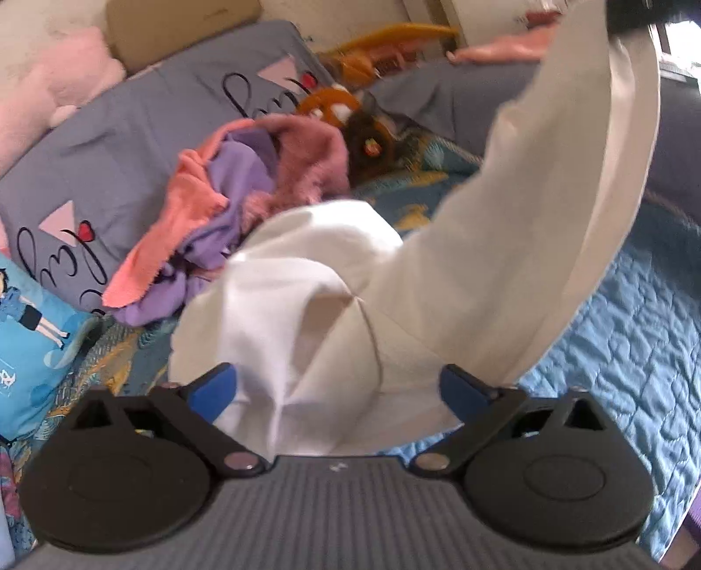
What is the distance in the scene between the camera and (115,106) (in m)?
0.49

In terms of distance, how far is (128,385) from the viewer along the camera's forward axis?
33.6 centimetres

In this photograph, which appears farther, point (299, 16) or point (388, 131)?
point (299, 16)

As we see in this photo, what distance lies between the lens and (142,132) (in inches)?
20.73

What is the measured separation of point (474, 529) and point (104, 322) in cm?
71.5

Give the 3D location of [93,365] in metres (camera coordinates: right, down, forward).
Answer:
(-0.416, 0.134, 0.432)

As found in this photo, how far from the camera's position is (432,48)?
73.5cm

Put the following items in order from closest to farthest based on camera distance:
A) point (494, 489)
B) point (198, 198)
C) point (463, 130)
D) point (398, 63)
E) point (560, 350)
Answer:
point (494, 489), point (560, 350), point (198, 198), point (463, 130), point (398, 63)

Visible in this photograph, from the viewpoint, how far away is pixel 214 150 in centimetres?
44.1

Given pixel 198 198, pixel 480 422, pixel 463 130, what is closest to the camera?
pixel 480 422

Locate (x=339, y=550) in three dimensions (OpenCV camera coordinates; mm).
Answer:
(0, 40, 37)

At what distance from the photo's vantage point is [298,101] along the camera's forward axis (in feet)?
2.15

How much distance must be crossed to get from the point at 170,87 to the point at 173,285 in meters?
0.47

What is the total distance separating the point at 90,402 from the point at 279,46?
80.8 cm

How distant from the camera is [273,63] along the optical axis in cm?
61.2

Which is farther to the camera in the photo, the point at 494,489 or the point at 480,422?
the point at 480,422

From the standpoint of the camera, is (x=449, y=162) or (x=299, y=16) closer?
(x=449, y=162)

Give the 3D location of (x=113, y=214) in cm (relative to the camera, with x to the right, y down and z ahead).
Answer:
(-45.6, -14.8, 54.0)

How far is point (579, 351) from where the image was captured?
0.17 metres

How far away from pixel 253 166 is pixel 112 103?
43.4 centimetres

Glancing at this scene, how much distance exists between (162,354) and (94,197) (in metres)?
0.42

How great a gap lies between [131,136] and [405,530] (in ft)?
2.40

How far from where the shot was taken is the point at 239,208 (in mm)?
404
